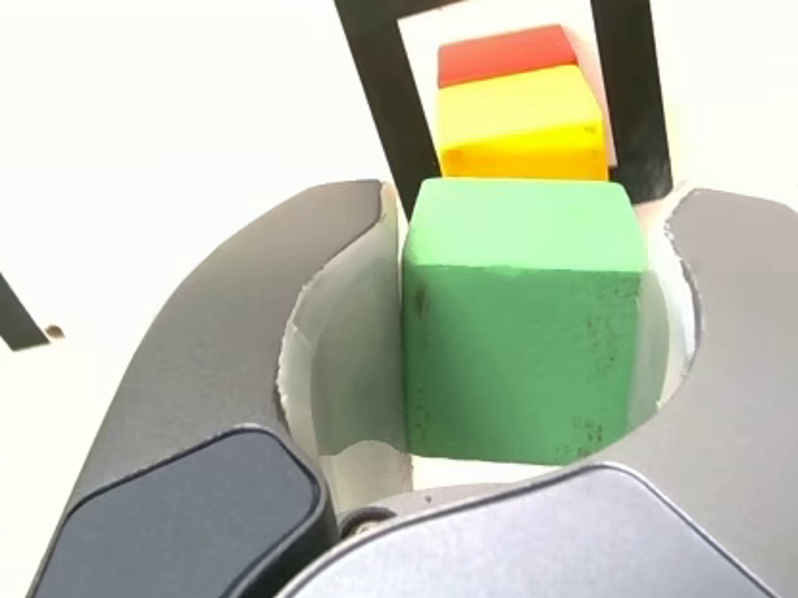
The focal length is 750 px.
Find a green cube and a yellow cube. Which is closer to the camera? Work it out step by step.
Green cube: at (523, 272), depth ≈ 10.7 cm
Yellow cube: at (531, 124), depth ≈ 18.4 cm
Comparison: 10.7 < 18.4
Answer: green cube
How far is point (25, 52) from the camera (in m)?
0.259
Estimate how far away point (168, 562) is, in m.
0.064
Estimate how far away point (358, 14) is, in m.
0.246
